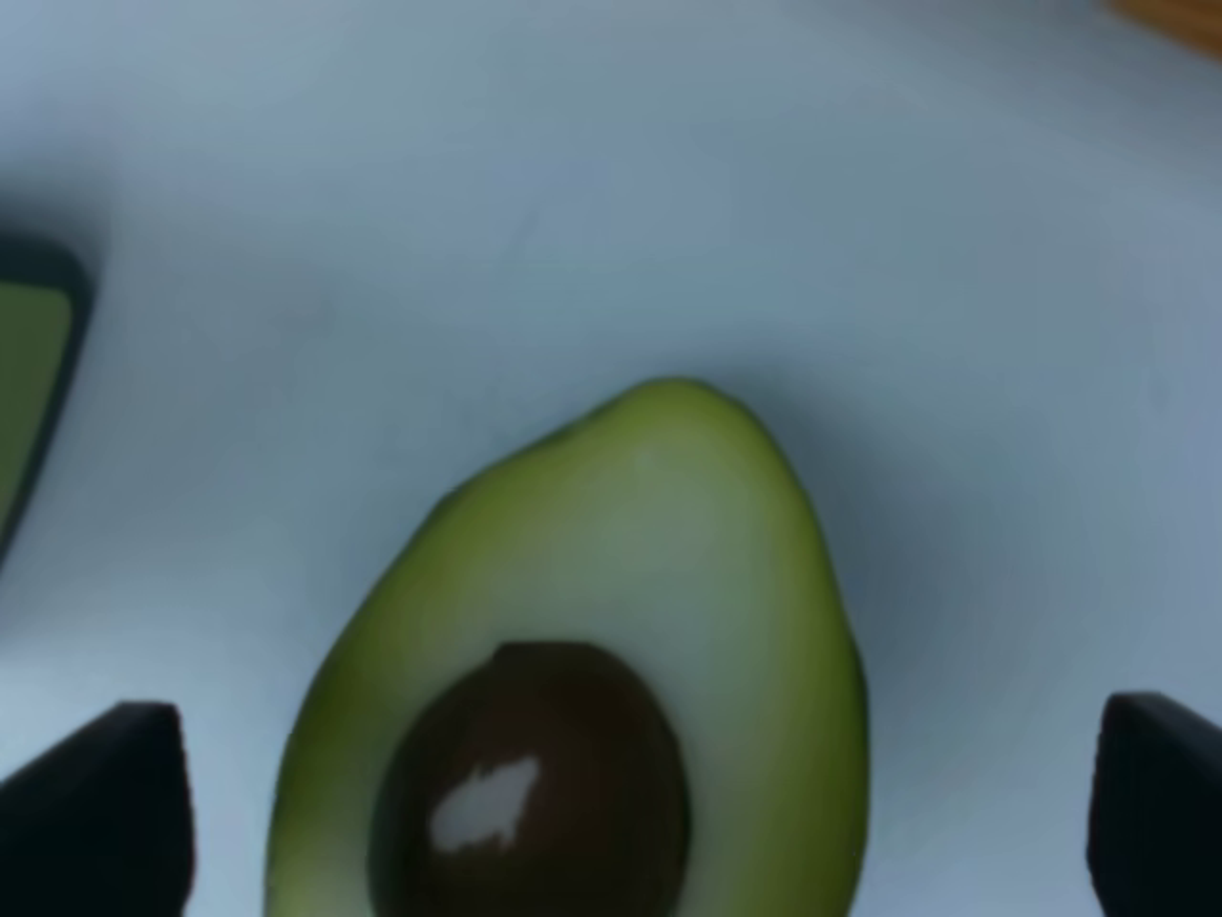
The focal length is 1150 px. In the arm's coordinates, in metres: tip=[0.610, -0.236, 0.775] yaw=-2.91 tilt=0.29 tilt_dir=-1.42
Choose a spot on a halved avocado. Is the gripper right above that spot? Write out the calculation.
Halved avocado: pixel (592, 669)
Spot straight below the gripper: (653, 751)
Gap right in the image ≈ -0.005 m
Gap up in the image ≈ 0.007 m
Image right, in the arm's axes = (cos(yaw), sin(yaw)) = (cos(-2.91), sin(-2.91)) = (-0.973, -0.230)
Image up, in the arm's axes = (-sin(yaw), cos(yaw)) = (0.230, -0.973)
Move = gap right × image right + gap up × image up = -0.005 × (-0.973, -0.230) + 0.007 × (0.230, -0.973) = (0.006, -0.006) m
New position = tip + move = (0.610, -0.236) + (0.006, -0.006) = (0.616, -0.242) m
Length of the move = √(0.006² + (-0.006)²) = 0.008 m
Lined up (within 0.02 m)? 0.008 < 0.02, so yes
